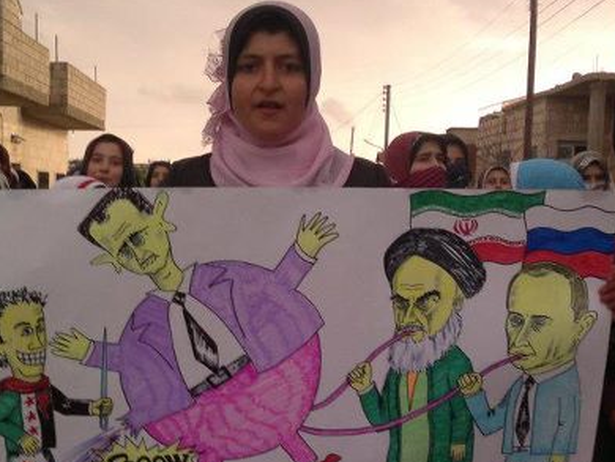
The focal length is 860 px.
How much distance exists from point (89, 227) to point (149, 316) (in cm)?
23

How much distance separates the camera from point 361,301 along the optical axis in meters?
1.88

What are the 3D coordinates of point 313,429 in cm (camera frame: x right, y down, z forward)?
(1, 43, 185)

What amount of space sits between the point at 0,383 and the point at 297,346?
2.14 ft

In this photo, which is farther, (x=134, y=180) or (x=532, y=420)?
(x=134, y=180)

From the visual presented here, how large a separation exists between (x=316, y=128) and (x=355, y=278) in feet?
1.20

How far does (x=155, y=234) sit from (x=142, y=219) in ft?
0.14

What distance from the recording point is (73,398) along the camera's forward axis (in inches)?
72.4

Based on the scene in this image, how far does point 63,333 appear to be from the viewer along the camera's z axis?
1861mm

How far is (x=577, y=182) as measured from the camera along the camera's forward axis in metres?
3.68

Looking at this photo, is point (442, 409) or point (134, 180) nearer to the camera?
point (442, 409)

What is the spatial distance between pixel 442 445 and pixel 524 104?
95.5 feet

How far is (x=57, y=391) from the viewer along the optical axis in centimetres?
185

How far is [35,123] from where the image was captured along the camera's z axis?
2477 cm

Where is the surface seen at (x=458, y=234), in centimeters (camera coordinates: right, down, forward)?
(34, 1, 194)

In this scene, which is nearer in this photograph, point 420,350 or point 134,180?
point 420,350

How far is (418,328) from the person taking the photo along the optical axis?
190cm

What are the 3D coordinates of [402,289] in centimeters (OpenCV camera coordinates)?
(21, 13, 191)

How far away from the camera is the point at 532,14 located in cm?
2537

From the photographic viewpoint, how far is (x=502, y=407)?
1.90 metres

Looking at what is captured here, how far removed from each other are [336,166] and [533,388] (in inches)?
26.3
